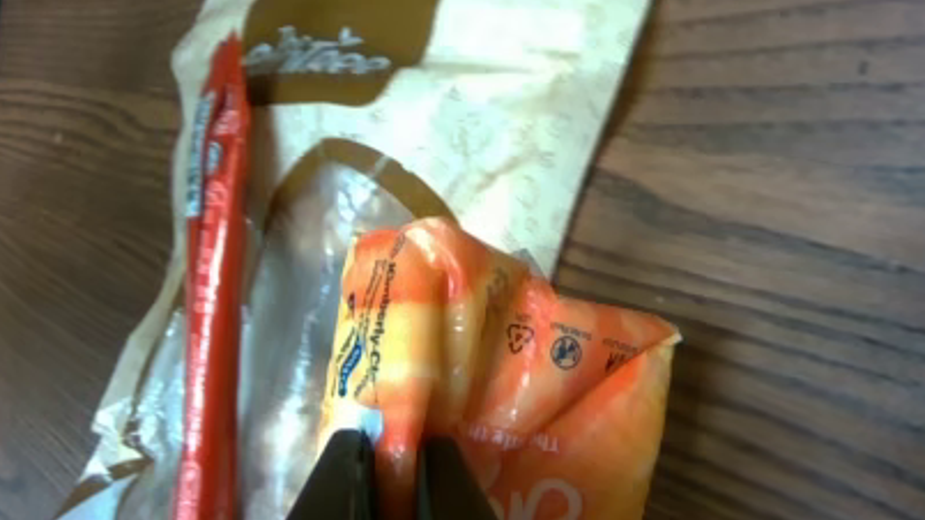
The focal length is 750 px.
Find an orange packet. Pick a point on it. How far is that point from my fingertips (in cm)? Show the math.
Where the fingertips would meet: pixel (403, 473), depth ≈ 9.5 cm
Orange packet: pixel (511, 366), depth ≈ 10.1 cm
Forward = object depth - fingertip depth = 10.1 - 9.5 = 0.6 cm
Right of the fingertips ≈ 1.5 cm
Down from the fingertips ≈ -1.2 cm
Straight-line distance = √(forward² + right² + down²) = √(0.6² + 1.5² + (-1.2)²) = 2.0 cm
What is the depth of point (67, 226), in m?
0.31
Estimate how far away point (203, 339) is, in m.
0.16
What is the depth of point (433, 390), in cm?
9.2
